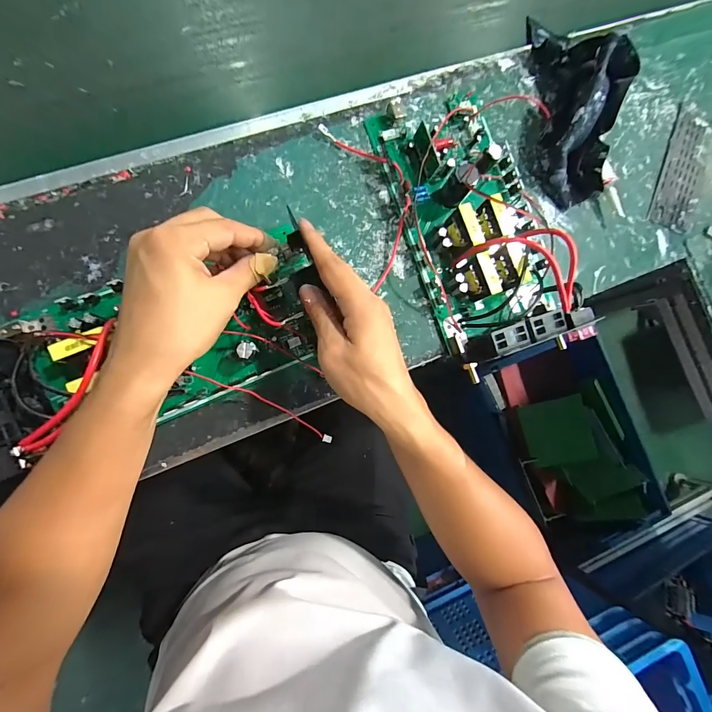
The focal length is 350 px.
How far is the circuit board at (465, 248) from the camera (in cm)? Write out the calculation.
Endpoints: (448, 101), (537, 344)
Physical size: about 25.2 cm
Apparent size = sqrt((537 - 448)^2 + (344 - 101)^2) = 259 px
Depth = focal length * physical size / apparent size = 350 * 25.2 / 259 = 34.1 cm
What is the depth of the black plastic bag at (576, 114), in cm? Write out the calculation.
Endpoints: (569, 39), (560, 211)
Physical size: about 17.8 cm
Apparent size = sqrt((569 - 560)^2 + (211 - 39)^2) = 172 px
Depth = focal length * physical size / apparent size = 350 * 17.8 / 172 = 36.2 cm
